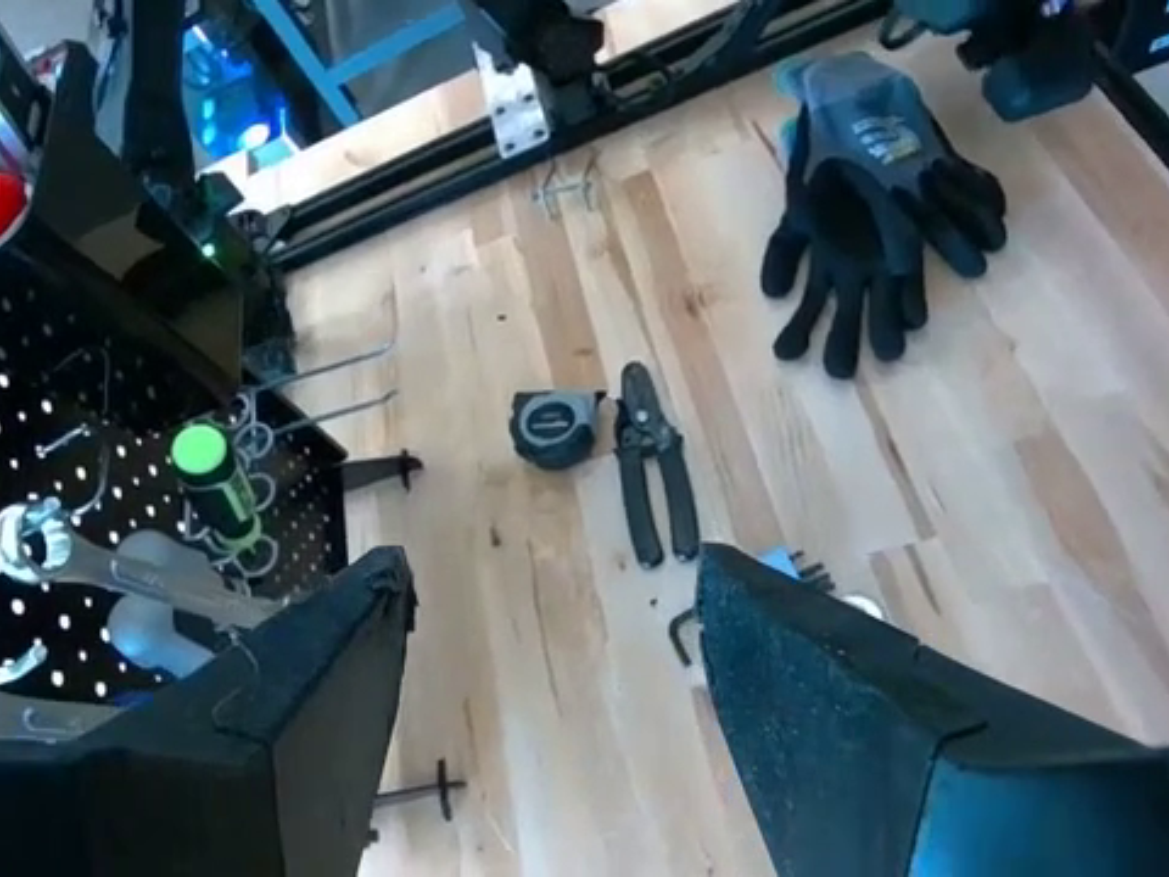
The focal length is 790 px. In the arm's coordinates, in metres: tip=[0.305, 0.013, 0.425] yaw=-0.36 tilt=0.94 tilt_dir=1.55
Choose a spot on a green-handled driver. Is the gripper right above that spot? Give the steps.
Green-handled driver: at (203, 464)
Spot straight below the gripper: (818, 814)
Offset right in the picture: about -0.188 m
Offset up in the picture: about 0.113 m
Picture right, in the arm's axes = (cos(yaw), sin(yaw)) = (cos(-0.36), sin(-0.36)) = (0.936, -0.352)
Picture up, in the arm's axes = (-sin(yaw), cos(yaw)) = (0.352, 0.936)
Move = offset right * picture right + offset up * picture up = -0.188 * (0.936, -0.352) + 0.113 * (0.352, 0.936) = (-0.136, 0.172) m
Target = tip + move = (0.305, 0.013) + (-0.136, 0.172) = (0.169, 0.185) m
Length of the move = sqrt((-0.136)^2 + 0.172^2) = 0.219 m
Lined up (within 0.02 m)? 0.219 >= 0.02, so no
